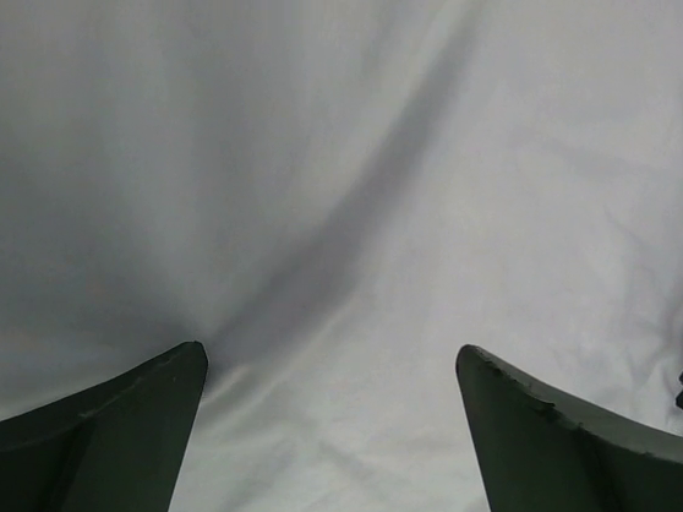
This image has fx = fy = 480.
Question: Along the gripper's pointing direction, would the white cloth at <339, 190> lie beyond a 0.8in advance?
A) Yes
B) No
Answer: A

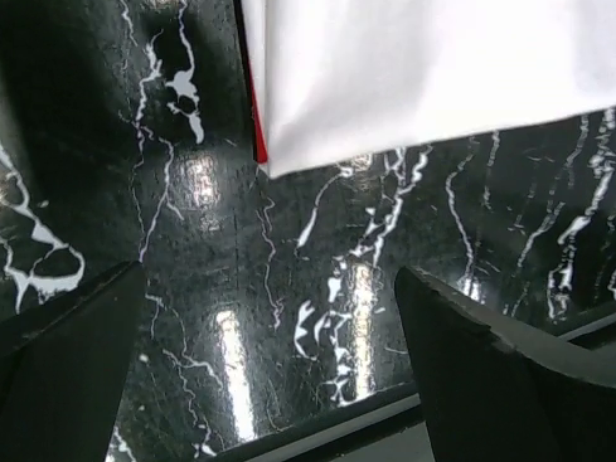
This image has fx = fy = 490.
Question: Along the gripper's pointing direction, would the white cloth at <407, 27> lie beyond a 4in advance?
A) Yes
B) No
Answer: B

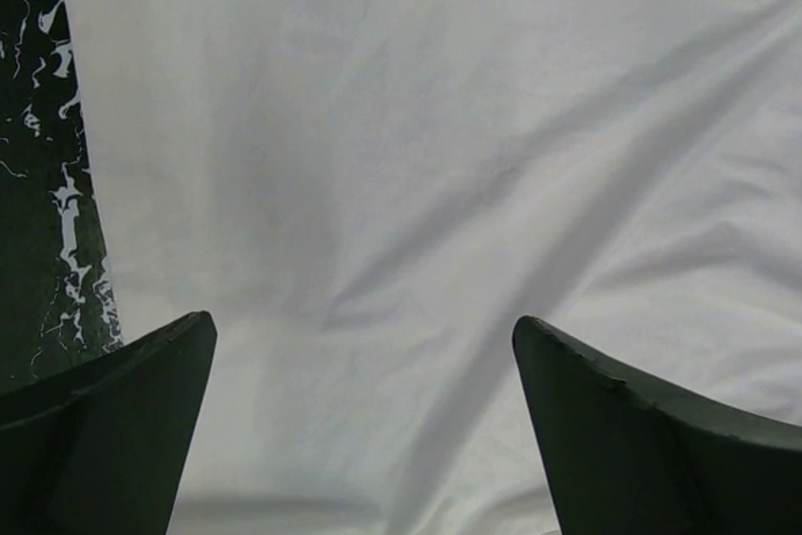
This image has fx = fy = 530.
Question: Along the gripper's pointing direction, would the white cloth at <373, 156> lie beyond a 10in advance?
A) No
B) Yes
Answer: A

